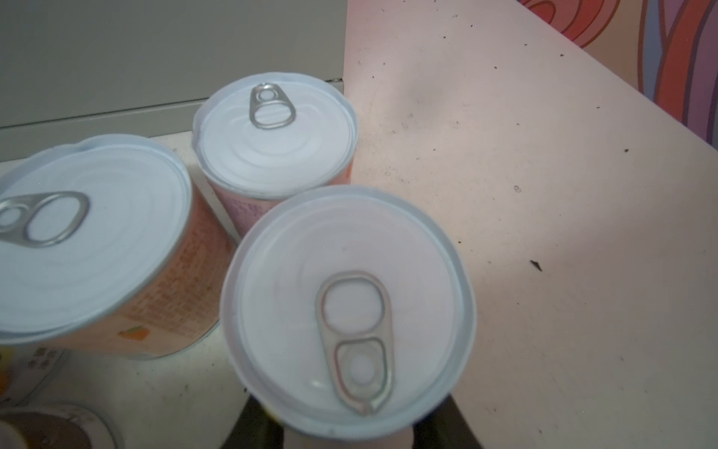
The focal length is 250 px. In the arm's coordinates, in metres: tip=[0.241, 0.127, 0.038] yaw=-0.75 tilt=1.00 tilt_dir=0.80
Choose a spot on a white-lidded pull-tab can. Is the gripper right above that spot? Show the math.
White-lidded pull-tab can: pixel (297, 312)
Where the gripper would land: (341, 368)
Offset right in the picture ≈ -0.013 m
Offset up in the picture ≈ 0.011 m
Picture right, in the arm's axes = (cos(yaw), sin(yaw)) = (cos(-0.75), sin(-0.75)) = (0.732, -0.682)
Picture up, in the arm's axes = (-sin(yaw), cos(yaw)) = (0.682, 0.732)
Move = offset right × picture right + offset up × picture up = -0.013 × (0.732, -0.682) + 0.011 × (0.682, 0.732) = (-0.002, 0.017) m
Target = tip + move = (0.241, 0.127) + (-0.002, 0.017) = (0.239, 0.144) m
Distance to move = √((-0.002)² + 0.017²) = 0.017 m
Lined up (within 0.02 m)? 0.017 < 0.02, so yes
